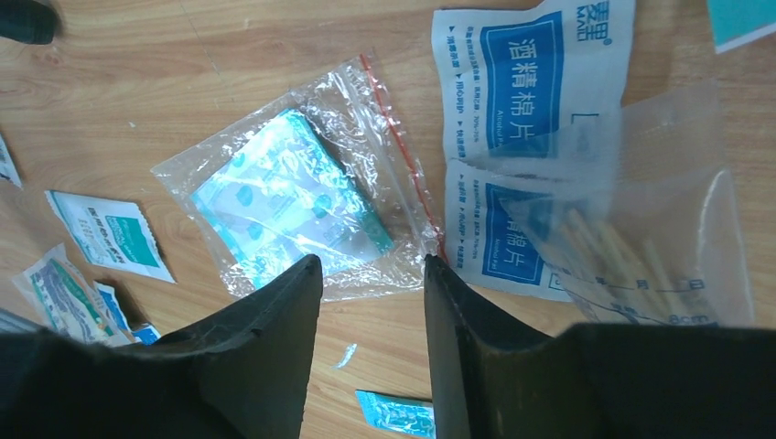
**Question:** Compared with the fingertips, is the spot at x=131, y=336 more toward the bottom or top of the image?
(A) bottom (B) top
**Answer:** (A) bottom

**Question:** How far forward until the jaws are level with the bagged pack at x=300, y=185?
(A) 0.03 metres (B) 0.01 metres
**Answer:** (A) 0.03 metres

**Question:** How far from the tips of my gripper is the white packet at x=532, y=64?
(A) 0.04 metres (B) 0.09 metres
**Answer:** (B) 0.09 metres

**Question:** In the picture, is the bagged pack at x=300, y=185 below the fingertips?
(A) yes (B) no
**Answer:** (B) no

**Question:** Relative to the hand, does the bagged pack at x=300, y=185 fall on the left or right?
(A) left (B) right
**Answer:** (A) left

